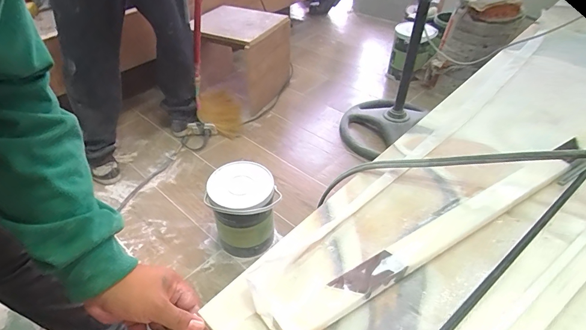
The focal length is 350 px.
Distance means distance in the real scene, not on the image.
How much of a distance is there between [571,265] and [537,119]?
32.3 centimetres

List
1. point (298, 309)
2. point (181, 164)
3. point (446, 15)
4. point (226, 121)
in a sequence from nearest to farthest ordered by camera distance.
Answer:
1. point (298, 309)
2. point (181, 164)
3. point (226, 121)
4. point (446, 15)

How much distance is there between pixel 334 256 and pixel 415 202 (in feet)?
0.512

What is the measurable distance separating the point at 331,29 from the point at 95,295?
230.6cm

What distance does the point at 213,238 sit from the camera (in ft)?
3.305

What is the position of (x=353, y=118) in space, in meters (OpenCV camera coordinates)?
(0.250, -0.194, 1.500)

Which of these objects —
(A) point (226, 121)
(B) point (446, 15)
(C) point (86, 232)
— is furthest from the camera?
(B) point (446, 15)

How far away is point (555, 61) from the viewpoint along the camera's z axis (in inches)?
34.00

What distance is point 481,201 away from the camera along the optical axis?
1.695ft

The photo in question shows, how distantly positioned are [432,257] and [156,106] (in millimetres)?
1362

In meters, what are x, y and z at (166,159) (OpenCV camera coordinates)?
(-0.479, -0.021, 1.281)

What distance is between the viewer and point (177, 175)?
4.103 ft

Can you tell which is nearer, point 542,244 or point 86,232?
point 86,232

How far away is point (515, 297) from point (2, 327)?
3.459 ft

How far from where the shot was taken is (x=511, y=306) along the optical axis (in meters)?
0.412

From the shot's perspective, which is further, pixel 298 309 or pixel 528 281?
pixel 528 281

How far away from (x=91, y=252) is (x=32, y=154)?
0.110m

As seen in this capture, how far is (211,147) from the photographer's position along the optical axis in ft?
4.511

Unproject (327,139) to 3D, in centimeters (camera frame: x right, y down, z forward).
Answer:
(13.2, -9.9, 138.8)

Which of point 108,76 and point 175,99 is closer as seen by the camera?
point 108,76

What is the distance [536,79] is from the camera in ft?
2.478

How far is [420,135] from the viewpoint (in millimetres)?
644

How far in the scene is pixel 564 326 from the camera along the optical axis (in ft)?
1.310
